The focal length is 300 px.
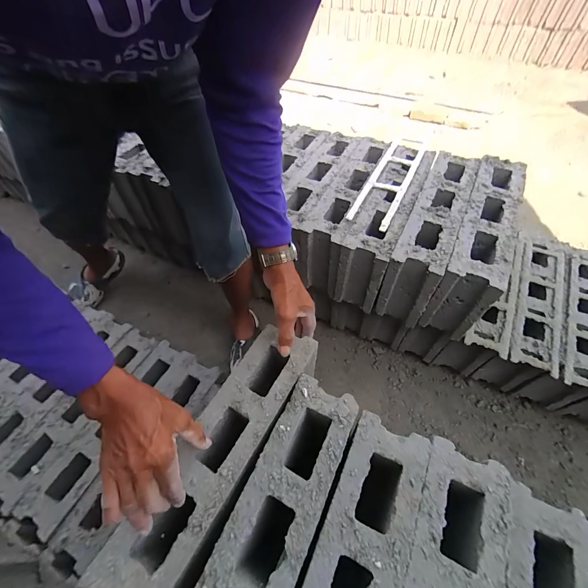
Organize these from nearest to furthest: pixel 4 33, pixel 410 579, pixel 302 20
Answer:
1. pixel 4 33
2. pixel 302 20
3. pixel 410 579

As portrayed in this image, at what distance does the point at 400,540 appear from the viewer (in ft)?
1.107

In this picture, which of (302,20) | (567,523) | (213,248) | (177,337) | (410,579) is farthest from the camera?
(177,337)

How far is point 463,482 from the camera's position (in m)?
0.372

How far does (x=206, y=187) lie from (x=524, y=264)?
2.678 feet

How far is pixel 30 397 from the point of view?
2.278 ft

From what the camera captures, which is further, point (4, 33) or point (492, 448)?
point (492, 448)

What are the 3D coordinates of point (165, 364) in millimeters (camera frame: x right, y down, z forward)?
(-319, 176, 739)

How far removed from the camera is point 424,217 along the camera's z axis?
60.7 centimetres

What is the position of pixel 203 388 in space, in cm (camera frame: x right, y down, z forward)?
(-20.4, 21.3, 66.9)

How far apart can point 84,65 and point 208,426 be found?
418 millimetres

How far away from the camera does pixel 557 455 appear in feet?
2.509

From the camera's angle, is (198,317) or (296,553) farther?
(198,317)

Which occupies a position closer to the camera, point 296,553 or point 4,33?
point 4,33

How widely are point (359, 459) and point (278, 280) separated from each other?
0.263 metres

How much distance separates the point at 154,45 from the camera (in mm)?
247

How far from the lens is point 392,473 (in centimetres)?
37.5

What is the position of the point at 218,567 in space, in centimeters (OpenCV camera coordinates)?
(-8.4, 30.5, 33.2)

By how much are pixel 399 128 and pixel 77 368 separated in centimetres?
224.3

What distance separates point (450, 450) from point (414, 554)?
12.6 centimetres

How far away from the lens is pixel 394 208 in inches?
24.83

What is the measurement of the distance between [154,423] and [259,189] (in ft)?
1.030

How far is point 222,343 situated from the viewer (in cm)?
102.2
